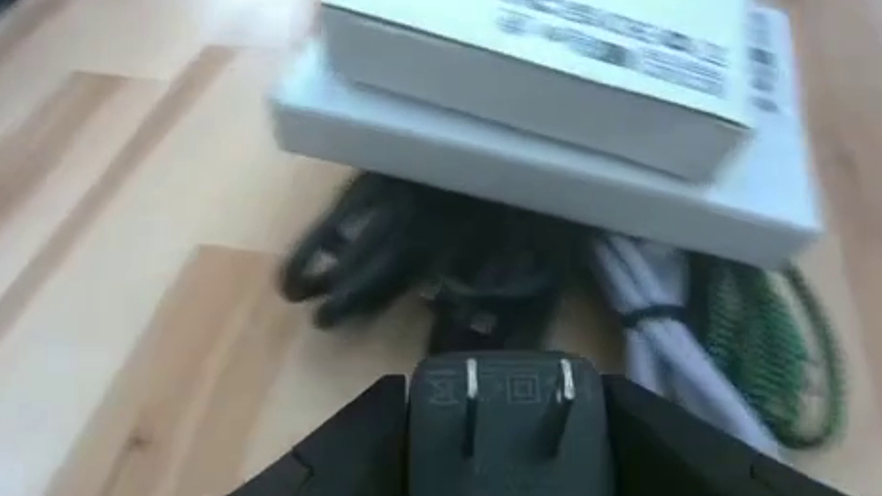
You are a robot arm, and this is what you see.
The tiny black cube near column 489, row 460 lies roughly 2cm from the fingertips.
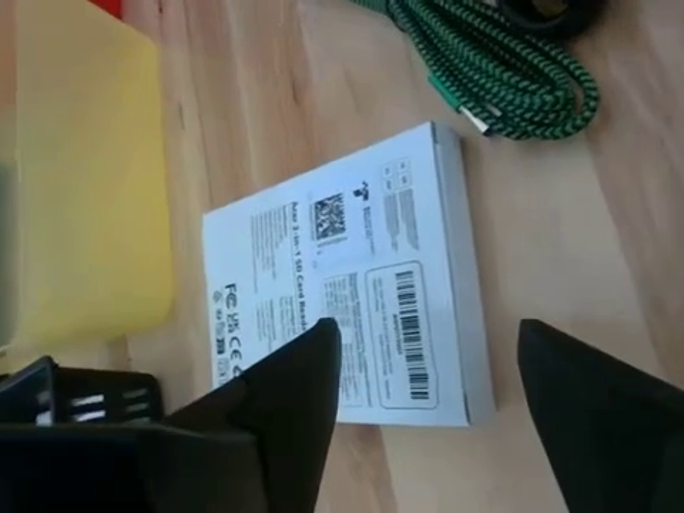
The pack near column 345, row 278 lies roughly 4cm from the fingertips.
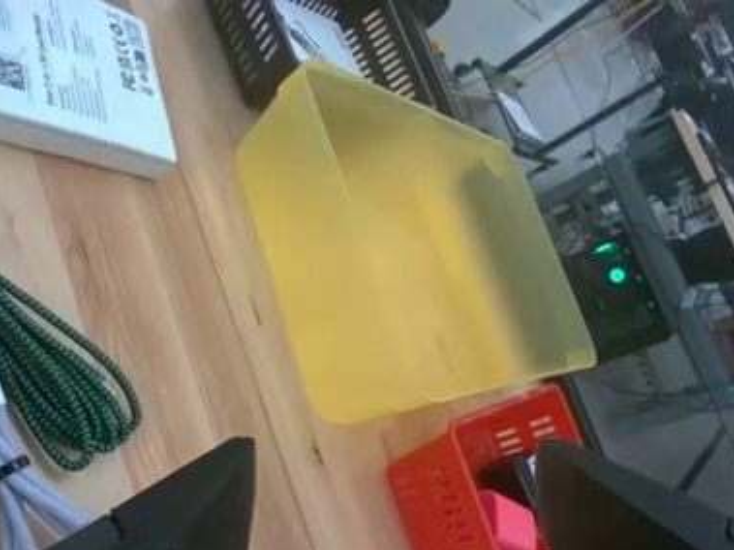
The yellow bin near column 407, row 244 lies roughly 37cm from the fingertips.
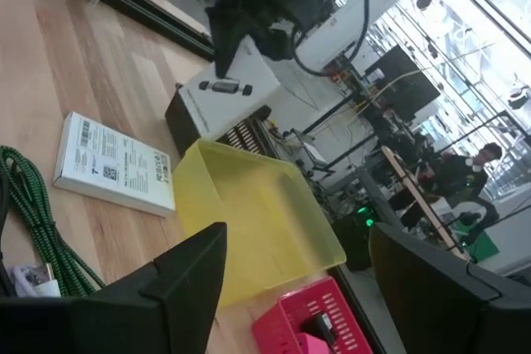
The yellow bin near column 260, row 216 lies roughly 40cm from the fingertips.
